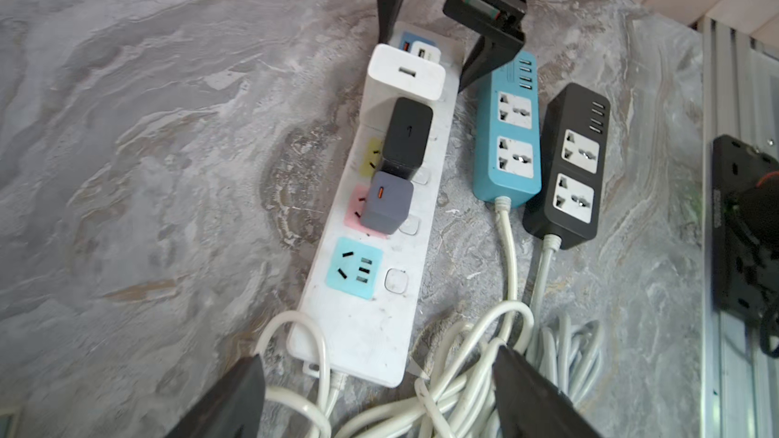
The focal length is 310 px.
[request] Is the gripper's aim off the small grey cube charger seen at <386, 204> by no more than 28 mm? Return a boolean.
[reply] True
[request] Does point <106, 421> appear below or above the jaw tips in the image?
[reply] Below
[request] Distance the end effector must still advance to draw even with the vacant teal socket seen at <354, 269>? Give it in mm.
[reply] 111
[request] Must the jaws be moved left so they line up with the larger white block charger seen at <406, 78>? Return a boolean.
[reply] False
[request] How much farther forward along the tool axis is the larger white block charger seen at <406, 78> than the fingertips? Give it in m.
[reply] 0.167
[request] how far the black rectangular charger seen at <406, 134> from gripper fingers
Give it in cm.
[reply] 14.5
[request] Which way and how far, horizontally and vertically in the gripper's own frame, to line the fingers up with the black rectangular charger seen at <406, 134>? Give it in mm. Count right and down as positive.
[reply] (19, -22)
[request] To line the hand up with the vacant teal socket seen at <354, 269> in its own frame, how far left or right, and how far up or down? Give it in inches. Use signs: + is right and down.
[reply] (-0.7, 2.4)
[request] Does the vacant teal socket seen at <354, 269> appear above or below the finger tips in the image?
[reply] Above
